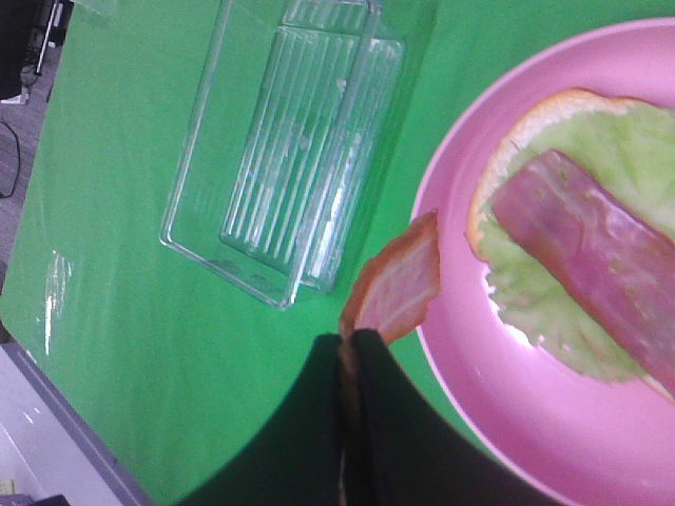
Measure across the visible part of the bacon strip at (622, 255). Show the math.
Physical size ≈ 4.3 cm
Edges: (577, 301), (650, 227)
Apparent size = sqrt((650 - 577)^2 + (301 - 227)^2) = 104 px
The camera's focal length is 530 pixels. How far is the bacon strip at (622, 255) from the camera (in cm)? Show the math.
Depth = focal length * physical size / apparent size = 530 * 4.3 / 104 = 21.9 cm
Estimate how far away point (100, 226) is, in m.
0.520
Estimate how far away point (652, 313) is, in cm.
21.8
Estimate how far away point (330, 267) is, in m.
0.350
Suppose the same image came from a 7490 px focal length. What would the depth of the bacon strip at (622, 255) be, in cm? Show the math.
Depth = focal length * physical size / apparent size = 7490 * 4.3 / 104 = 309.7 cm
